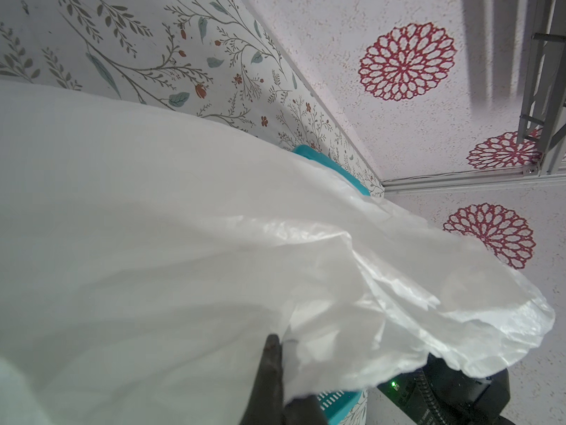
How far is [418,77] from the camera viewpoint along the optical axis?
18.80 inches

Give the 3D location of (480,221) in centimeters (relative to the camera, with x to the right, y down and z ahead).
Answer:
(60.2, 2.5, 70.8)

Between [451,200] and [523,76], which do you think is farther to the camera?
[451,200]

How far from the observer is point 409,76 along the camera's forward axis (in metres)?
0.480

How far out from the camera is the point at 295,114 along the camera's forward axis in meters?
0.457

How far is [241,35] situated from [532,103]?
446mm

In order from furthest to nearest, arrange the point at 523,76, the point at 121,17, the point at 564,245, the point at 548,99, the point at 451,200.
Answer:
the point at 451,200 > the point at 564,245 > the point at 523,76 > the point at 548,99 > the point at 121,17

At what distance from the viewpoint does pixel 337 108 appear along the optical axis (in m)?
0.594

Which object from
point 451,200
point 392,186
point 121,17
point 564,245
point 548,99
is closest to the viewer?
point 121,17

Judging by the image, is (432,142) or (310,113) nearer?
(310,113)

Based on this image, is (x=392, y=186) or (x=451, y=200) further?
(x=392, y=186)

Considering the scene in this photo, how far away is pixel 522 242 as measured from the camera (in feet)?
2.094

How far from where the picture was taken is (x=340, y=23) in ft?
1.350

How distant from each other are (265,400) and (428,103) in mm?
640

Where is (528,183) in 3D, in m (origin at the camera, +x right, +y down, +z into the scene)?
(0.696, -0.077, 0.658)

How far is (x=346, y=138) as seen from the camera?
0.621 metres

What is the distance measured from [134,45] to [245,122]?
154mm

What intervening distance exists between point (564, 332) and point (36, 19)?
1.028 m

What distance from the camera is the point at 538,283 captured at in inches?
23.54

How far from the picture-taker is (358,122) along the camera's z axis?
2.088ft

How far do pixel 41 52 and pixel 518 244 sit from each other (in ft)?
3.228

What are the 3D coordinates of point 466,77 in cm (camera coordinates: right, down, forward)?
(36.0, -24.7, 45.5)

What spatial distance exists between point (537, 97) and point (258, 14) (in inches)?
17.28
